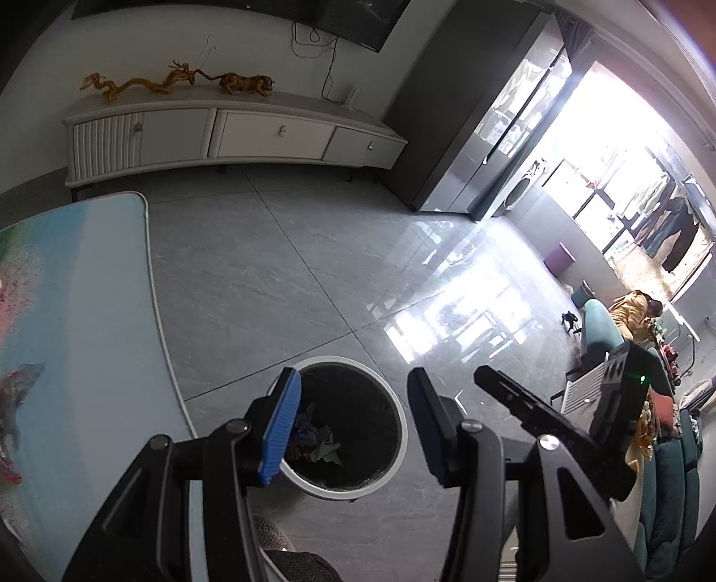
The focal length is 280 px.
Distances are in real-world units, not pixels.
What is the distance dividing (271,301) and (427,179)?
1.269 metres

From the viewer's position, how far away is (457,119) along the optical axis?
50.14 inches

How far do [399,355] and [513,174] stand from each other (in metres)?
2.072

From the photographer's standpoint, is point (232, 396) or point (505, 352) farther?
point (505, 352)

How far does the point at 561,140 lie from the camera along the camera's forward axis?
2.217 metres

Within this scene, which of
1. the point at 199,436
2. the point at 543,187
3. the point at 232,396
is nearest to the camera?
the point at 199,436

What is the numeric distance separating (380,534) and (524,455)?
2.307ft

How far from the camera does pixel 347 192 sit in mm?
1500

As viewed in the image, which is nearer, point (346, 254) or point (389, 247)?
point (346, 254)

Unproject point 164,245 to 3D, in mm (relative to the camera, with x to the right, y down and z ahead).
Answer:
(-641, -189, 753)

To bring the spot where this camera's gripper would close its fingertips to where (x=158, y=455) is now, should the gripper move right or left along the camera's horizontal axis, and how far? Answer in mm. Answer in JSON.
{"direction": "left", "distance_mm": 56}

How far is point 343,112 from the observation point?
1255mm

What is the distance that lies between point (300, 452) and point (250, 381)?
23.2 cm

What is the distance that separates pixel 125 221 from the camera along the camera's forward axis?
22.1cm

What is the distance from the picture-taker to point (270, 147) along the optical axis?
1.078 m

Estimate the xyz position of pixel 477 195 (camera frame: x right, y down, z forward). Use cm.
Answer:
(103.7, -88.8, 202.2)

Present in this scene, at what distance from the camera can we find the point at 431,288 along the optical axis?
1.265 meters

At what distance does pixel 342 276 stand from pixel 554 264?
315.0cm

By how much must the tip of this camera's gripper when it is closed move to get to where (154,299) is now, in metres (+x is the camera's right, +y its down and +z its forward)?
(-0.178, -0.037, 0.067)

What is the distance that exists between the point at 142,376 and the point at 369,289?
0.937 metres

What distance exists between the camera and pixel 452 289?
1345mm

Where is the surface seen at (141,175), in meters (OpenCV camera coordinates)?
(-0.971, -0.574, 0.872)

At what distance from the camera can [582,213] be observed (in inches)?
100.47

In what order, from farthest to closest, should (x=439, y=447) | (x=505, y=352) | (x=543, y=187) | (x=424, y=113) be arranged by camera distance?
(x=543, y=187) > (x=424, y=113) > (x=505, y=352) > (x=439, y=447)

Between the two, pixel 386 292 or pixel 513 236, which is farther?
pixel 513 236

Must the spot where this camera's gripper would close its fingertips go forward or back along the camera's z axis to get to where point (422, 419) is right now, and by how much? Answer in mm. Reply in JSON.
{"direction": "back", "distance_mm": 37}

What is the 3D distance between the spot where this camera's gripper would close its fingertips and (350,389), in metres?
0.409
